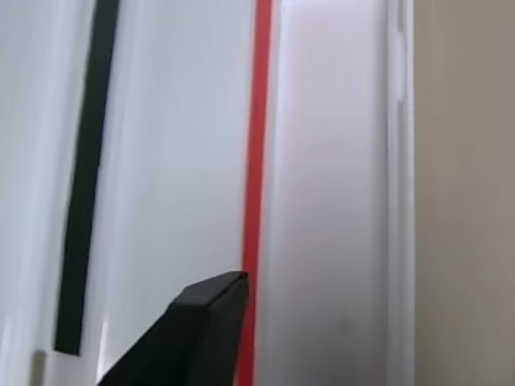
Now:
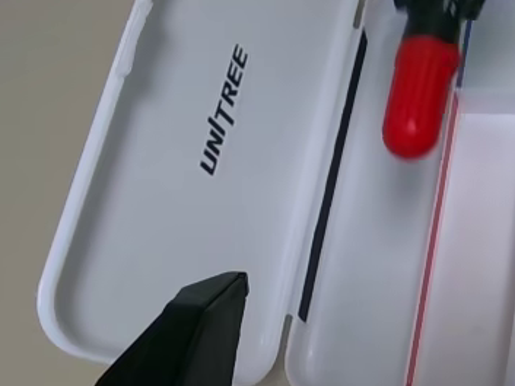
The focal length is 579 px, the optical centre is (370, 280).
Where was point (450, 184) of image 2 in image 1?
[277, 106]
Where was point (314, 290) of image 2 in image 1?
[87, 304]
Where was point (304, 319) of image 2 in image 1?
[74, 353]
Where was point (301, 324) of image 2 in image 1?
[67, 361]
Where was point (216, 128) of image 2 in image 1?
out of view
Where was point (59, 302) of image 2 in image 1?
out of view
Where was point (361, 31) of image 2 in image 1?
out of view
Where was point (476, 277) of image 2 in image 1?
[333, 244]
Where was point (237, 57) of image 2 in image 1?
out of view
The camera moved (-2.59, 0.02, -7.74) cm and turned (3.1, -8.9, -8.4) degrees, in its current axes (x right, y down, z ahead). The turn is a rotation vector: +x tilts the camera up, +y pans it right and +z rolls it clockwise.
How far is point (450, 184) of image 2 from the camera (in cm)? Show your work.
In image 1: (277, 106)
Lens distortion: small
Without the rotation = (277, 106) rotated by (-3.1, 8.9, 8.4) degrees = (392, 136)
Disparity in x = 392 - 450 = -58 px
Pixels from centre = 392 - 370 = 22 px
Depth = (focal length · move right - pixels from centre · move ahead) / disparity = (579 · (-2.59) - 22 · (-7.74)) / (-58) = (-1499.61 - (-170.28)) / (-58) = -1329.33 / (-58) = 22.9 cm
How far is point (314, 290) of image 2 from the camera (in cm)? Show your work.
In image 1: (87, 304)
Lens distortion: small
Without the rotation = (87, 304) rotated by (-3.1, 8.9, 8.4) degrees = (188, 300)
Disparity in x = 188 - 314 = -126 px
Pixels from centre = 188 - 370 = -182 px
Depth = (focal length · move right - pixels from centre · move ahead) / disparity = (579 · (-2.59) - (-182) · (-7.74)) / (-126) = (-1499.61 - 1408.68) / (-126) = -2908.29 / (-126) = 23.1 cm
